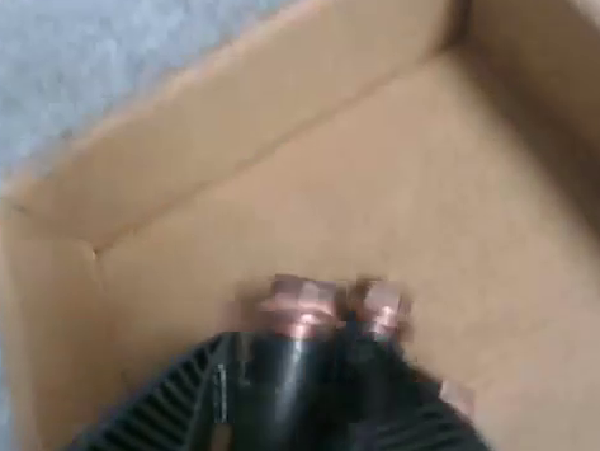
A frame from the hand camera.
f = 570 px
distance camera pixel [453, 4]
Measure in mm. The camera is 174 millimetres from pixel [453, 4].
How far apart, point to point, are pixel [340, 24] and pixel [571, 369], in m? Estimated: 0.109 metres.
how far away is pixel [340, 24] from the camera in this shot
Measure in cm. Maybe 16.3 centimetres.
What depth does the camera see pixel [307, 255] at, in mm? I'd estimate 172 millimetres.
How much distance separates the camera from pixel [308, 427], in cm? It's roughly 11.5 centimetres from the lens.
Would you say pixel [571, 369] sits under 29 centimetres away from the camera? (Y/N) Y
